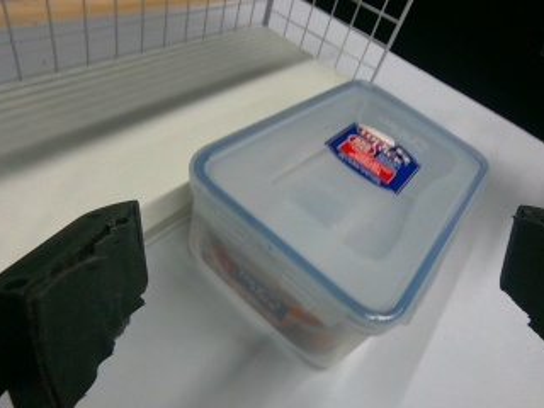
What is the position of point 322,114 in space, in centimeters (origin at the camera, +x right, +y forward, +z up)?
(3.3, 23.9, 5.8)

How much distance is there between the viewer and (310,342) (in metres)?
0.185

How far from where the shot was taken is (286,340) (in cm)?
19.9

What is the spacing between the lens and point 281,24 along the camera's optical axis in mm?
479

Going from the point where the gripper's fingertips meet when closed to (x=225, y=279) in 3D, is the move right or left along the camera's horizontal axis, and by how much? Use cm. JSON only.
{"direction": "left", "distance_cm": 4.1}

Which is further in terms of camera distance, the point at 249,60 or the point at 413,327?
the point at 249,60

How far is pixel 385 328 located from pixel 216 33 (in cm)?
36.6

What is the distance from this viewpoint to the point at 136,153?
0.821 ft

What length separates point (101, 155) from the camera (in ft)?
0.787

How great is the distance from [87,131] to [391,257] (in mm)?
210

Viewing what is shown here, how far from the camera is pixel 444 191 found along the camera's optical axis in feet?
0.712

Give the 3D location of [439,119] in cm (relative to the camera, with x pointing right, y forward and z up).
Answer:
(20.5, 44.0, 10.3)

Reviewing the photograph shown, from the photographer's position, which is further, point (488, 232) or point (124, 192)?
point (488, 232)

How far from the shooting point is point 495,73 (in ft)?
2.067

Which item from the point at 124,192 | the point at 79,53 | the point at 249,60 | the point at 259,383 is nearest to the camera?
the point at 259,383

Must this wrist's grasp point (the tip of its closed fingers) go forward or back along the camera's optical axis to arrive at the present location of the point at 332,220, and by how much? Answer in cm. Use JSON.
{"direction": "forward", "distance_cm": 6.7}

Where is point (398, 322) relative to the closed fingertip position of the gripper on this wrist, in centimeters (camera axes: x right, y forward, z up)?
(3.8, 4.0, -4.2)

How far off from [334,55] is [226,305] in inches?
14.81

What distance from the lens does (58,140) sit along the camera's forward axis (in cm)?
23.9

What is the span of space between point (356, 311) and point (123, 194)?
0.500 feet

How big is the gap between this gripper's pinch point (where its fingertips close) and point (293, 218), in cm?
6.4

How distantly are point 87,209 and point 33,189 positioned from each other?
31mm

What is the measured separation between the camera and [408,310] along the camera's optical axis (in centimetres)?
15.6

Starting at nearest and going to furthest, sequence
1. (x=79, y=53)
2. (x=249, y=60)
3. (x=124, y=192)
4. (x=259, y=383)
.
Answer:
(x=259, y=383) < (x=124, y=192) < (x=79, y=53) < (x=249, y=60)

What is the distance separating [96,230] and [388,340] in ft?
0.635

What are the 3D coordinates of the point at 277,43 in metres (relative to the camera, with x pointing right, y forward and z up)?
(0.007, 0.432, 0.188)

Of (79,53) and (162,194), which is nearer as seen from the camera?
(162,194)
